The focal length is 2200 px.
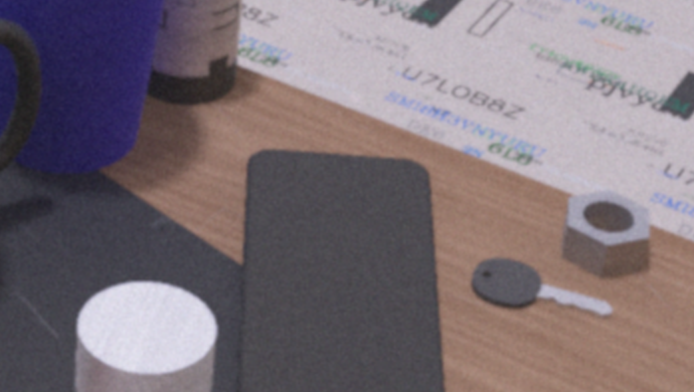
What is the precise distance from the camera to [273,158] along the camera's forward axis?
90.9 cm

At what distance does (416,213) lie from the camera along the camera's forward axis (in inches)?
34.98

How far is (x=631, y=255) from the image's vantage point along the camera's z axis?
2.888 feet

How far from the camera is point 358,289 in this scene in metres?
0.847

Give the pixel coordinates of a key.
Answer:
(525, 289)

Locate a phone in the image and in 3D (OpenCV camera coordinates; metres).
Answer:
(339, 291), at (-0.003, 0.036, 0.844)

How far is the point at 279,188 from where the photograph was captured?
2.930 feet

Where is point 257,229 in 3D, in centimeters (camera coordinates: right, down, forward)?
(-3.5, 1.3, 87.0)

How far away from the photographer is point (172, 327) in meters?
0.478

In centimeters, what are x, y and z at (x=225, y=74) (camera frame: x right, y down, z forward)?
(-5.2, -5.2, 94.9)

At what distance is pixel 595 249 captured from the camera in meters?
0.876

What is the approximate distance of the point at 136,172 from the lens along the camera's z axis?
2.973 feet
